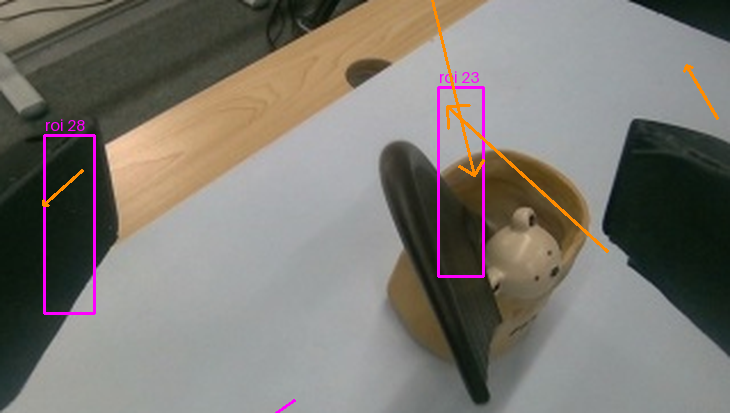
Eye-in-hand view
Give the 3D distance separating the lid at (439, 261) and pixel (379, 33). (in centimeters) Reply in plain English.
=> My estimate is 41.6 centimeters.
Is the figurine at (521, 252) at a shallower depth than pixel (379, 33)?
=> Yes.
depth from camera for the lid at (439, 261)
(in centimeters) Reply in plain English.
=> I'd estimate 8.7 centimeters.
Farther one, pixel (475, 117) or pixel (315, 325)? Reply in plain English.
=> It's pixel (475, 117).
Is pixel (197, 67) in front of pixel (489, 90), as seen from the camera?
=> No.
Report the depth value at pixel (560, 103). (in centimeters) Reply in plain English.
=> I'd say 39.1 centimeters.
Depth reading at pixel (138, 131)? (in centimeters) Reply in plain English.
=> I'd estimate 36.6 centimeters.
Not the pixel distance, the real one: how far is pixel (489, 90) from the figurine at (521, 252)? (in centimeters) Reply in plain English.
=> ~24.0 centimeters
